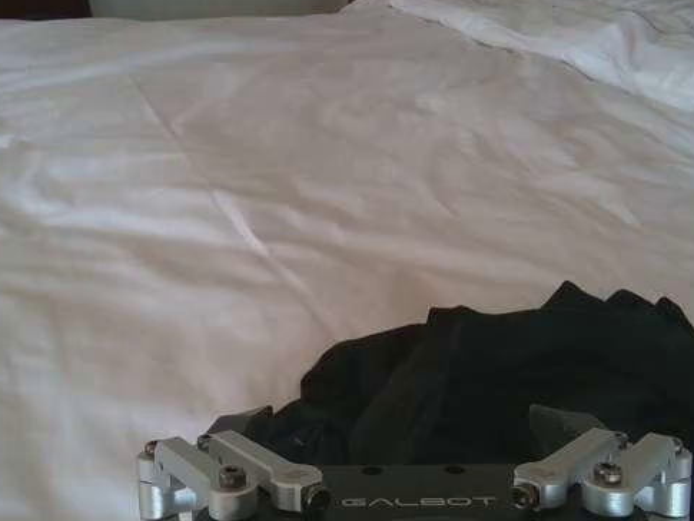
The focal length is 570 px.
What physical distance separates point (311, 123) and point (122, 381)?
0.49 metres

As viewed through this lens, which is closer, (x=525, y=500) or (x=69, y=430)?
(x=525, y=500)

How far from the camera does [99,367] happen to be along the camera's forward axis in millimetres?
404

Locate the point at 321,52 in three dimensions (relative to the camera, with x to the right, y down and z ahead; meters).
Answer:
(-0.048, -0.391, 1.081)

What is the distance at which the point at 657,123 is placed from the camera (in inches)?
34.79

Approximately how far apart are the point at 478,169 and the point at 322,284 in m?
0.31

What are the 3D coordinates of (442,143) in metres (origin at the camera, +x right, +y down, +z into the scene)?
(0.128, -0.154, 0.752)

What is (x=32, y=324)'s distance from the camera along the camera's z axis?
17.33 inches

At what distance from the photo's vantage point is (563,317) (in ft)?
1.16

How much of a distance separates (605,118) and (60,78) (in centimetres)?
84.5

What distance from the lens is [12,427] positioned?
359 mm

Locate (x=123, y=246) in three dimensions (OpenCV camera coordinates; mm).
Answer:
(-208, -12, 536)

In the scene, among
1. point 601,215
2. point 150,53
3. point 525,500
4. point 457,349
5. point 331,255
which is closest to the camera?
point 525,500

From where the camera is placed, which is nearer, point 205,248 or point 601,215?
point 205,248

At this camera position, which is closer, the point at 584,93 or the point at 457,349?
the point at 457,349

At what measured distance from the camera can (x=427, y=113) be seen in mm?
839

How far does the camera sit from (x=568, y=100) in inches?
36.54

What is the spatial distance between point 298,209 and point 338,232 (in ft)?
0.18

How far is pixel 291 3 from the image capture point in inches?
132.66

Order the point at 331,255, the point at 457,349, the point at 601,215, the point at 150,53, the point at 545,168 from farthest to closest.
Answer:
the point at 150,53
the point at 545,168
the point at 601,215
the point at 331,255
the point at 457,349

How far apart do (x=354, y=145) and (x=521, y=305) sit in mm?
349

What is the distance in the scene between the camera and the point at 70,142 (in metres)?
0.71

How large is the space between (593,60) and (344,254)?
824 millimetres
